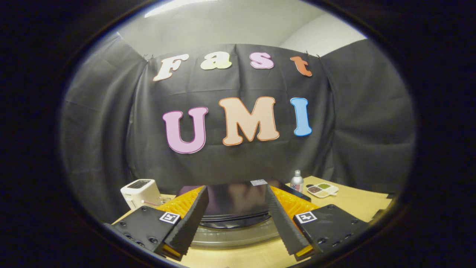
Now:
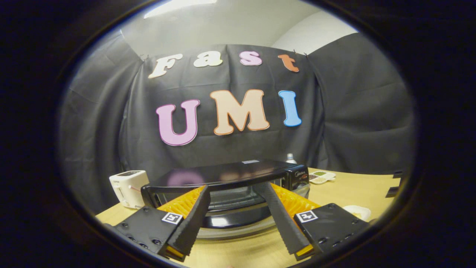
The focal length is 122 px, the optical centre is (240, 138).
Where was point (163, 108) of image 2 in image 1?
[169, 114]
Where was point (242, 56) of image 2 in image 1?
[252, 58]
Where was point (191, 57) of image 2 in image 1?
[198, 58]
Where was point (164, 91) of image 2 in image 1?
[170, 96]
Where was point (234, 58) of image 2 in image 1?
[243, 61]
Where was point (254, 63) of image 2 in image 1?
[265, 66]
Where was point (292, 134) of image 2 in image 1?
[302, 144]
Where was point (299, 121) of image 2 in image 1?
[309, 130]
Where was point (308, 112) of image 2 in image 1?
[319, 121]
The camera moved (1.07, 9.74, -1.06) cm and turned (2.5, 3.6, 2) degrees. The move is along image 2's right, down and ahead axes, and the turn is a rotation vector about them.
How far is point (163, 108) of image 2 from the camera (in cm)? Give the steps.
In image 1: (169, 114)
Lens distortion: too large to triangulate
Depth: about 65.0 cm
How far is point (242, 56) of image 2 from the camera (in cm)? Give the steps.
In image 1: (252, 58)
Lens distortion: too large to triangulate
Depth: about 79.0 cm
